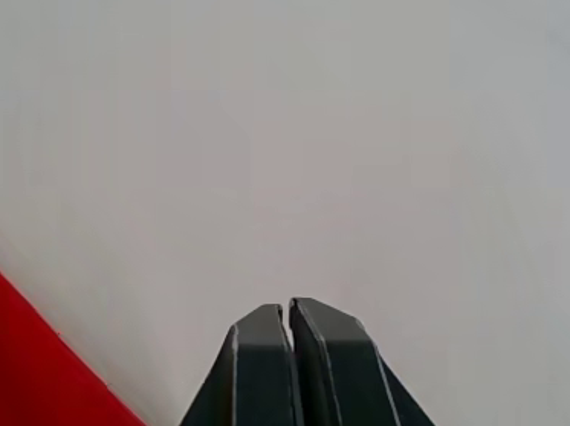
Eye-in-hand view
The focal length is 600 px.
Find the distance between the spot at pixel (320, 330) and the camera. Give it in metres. Seen from the camera, the spot at pixel (320, 330) lies at a depth of 0.076 m.
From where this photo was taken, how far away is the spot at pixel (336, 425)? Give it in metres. Along the camera's viewing axis, the spot at pixel (336, 425) is 0.062 m out.
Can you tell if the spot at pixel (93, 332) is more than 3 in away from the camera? Yes
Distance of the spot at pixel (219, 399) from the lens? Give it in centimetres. The depth of the spot at pixel (219, 399) is 6.9 cm.
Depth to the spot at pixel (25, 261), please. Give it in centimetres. From the lens, the spot at pixel (25, 261) is about 16.0 cm away.
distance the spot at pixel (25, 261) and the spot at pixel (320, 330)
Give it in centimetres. Measured in 3D, the distance from the spot at pixel (25, 261) to the spot at pixel (320, 330) is 11.3 cm.
